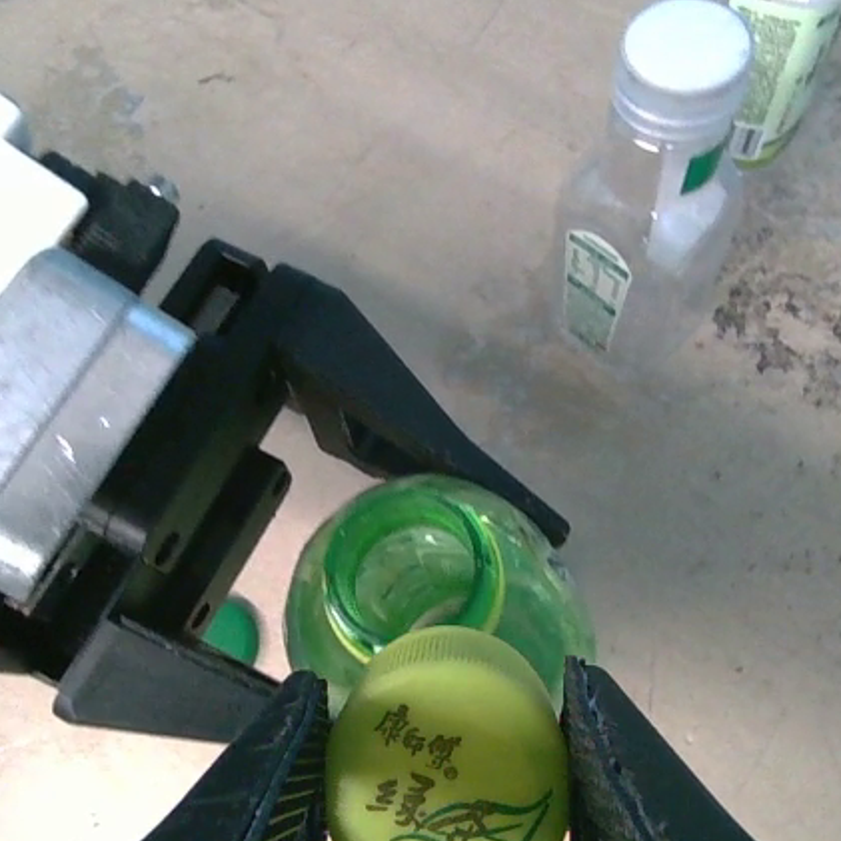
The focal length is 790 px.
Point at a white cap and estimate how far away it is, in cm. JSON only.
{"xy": [682, 68], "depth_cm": 22.6}
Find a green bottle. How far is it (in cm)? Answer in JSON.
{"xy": [428, 552], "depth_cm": 13.9}
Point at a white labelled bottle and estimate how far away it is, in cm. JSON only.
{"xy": [792, 8], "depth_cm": 29.1}
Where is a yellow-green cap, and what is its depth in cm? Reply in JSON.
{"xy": [446, 792], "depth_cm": 8.8}
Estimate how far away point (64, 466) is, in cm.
9.7
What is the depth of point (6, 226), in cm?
10.6
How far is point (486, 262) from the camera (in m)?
0.40
